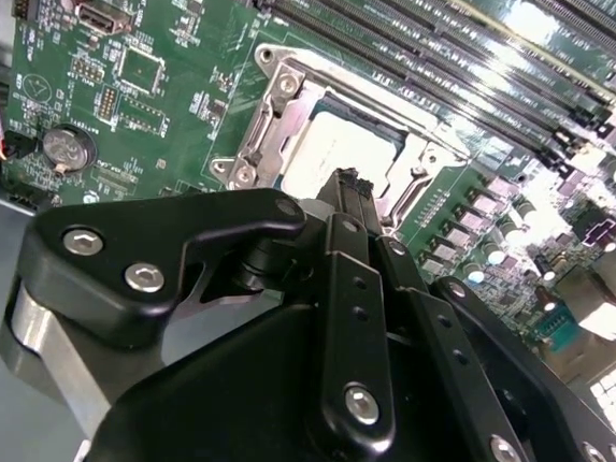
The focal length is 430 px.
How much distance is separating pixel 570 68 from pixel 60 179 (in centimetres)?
23.3

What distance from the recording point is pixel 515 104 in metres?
0.171

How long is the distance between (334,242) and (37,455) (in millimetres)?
122

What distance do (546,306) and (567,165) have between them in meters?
0.082

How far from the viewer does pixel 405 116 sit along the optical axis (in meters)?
0.178

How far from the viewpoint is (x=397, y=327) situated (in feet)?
0.336

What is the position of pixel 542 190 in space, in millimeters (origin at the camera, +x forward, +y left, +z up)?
(195, -109, 19)

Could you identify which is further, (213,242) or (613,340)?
(613,340)

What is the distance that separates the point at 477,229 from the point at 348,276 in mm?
134

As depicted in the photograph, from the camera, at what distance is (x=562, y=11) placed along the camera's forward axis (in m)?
0.149

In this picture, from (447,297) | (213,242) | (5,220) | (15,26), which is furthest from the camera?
(5,220)

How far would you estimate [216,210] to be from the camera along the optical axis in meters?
0.101

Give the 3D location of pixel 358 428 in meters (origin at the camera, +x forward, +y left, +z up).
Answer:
(0.062, -0.007, -0.028)

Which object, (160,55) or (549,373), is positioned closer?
(549,373)

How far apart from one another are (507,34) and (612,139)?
58 mm

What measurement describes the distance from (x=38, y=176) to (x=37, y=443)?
125mm

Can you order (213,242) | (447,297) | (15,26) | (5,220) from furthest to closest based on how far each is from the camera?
(5,220)
(15,26)
(447,297)
(213,242)

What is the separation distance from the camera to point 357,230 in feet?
0.426

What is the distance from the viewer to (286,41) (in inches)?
6.56

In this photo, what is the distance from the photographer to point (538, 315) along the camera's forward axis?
0.238 metres

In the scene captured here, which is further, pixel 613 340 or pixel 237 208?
pixel 613 340

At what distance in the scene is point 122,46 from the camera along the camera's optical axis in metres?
0.172

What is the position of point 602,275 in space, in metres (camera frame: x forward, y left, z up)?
(0.207, -0.145, -0.022)
